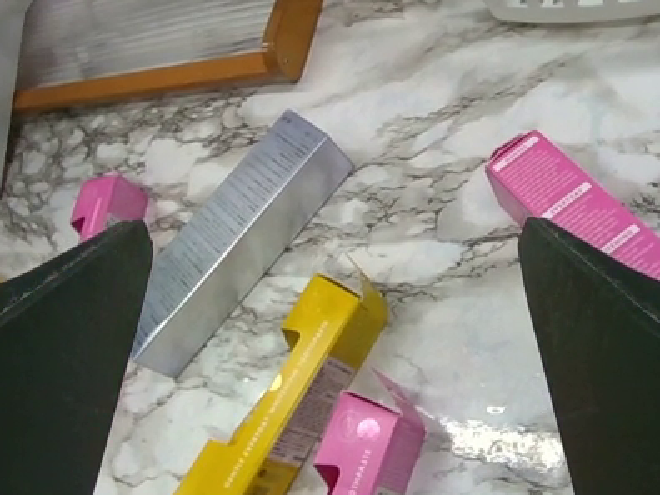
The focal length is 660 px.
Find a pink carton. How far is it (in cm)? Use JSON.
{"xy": [370, 445], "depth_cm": 28.1}
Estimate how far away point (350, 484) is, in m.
0.276
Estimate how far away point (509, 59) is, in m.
0.407
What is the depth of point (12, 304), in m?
0.096
